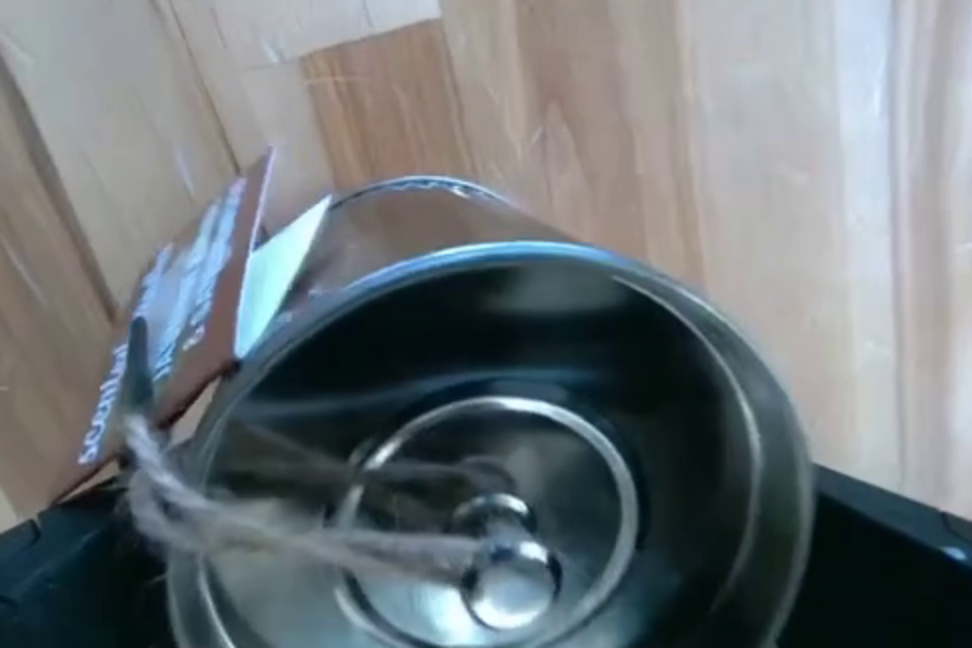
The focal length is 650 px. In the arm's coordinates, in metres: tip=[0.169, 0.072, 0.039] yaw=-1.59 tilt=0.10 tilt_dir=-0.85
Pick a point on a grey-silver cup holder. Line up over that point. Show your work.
Grey-silver cup holder: at (493, 509)
Where the gripper would land: (478, 456)
Offset right in the image ≈ -0.004 m
Offset up in the image ≈ 0.010 m, ignoring height (the point only appears below the landing spot because of the viewpoint)
Image right, in the arm's axes = (cos(yaw), sin(yaw)) = (cos(-1.59), sin(-1.59)) = (-0.019, -1.000)
Image up, in the arm's axes = (-sin(yaw), cos(yaw)) = (1.000, -0.019)
Move = offset right * image right + offset up * image up = -0.004 * (-0.019, -1.000) + 0.010 * (1.000, -0.019) = (0.010, 0.004) m
Goal = tip + move = (0.169, 0.072) + (0.010, 0.004) = (0.179, 0.076) m
Distance to move = sqrt(0.010^2 + 0.004^2) = 0.011 m
Already lined up (within 0.02 m)? 0.011 < 0.02, so yes
